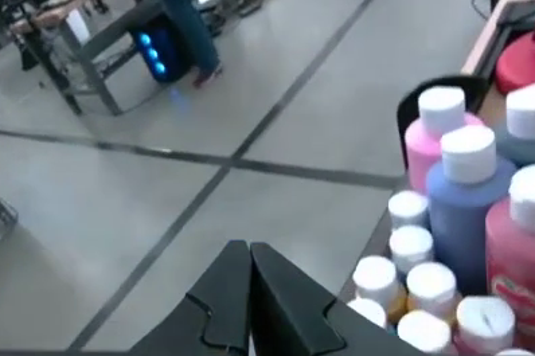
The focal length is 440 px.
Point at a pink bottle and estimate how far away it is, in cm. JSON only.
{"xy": [442, 117], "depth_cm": 28.3}
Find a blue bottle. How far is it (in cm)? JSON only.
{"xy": [469, 176], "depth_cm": 25.0}
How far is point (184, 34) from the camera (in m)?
3.26
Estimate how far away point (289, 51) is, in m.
3.03
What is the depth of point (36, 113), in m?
4.39
